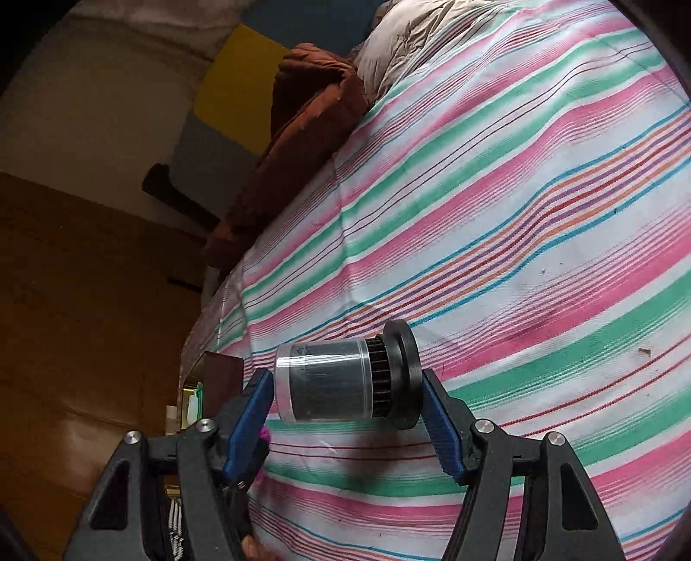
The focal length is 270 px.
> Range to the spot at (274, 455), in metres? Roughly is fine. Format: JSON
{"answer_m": 0.22}
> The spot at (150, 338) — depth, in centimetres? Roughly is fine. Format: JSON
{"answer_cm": 103}
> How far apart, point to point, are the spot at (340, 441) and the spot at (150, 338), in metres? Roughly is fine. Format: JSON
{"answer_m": 1.27}
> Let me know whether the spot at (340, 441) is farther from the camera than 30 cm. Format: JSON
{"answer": false}
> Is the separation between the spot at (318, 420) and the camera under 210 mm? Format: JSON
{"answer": true}
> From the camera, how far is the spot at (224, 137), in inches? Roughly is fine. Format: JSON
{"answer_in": 28}
